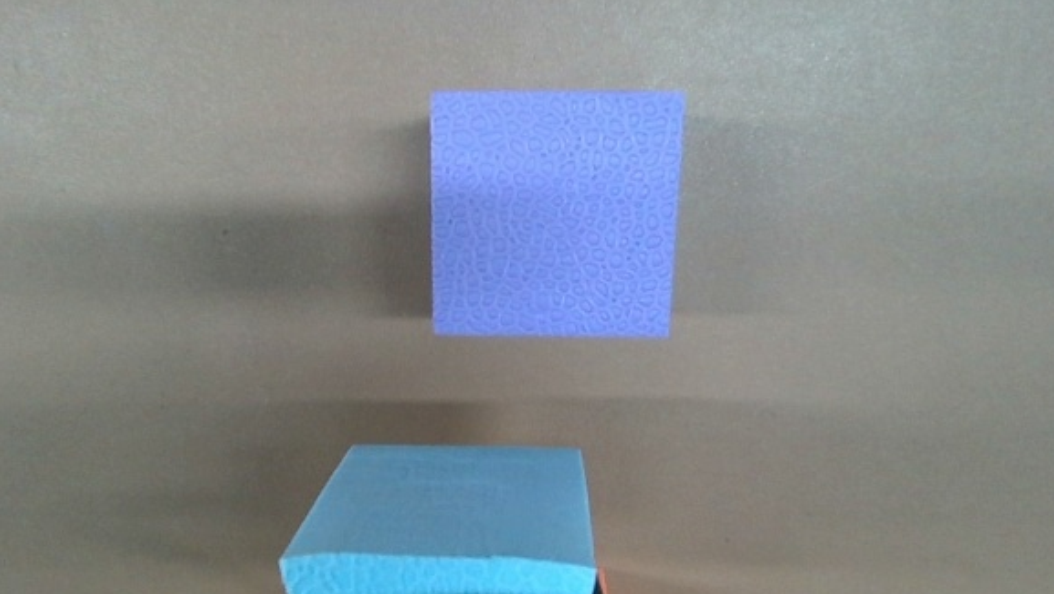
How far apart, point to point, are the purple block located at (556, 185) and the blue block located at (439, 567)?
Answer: ~8.7 cm
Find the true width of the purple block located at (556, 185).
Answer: ~5.6 cm
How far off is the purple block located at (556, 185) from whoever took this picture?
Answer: ~16.2 cm
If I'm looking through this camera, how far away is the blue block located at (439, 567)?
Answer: ~13.0 cm
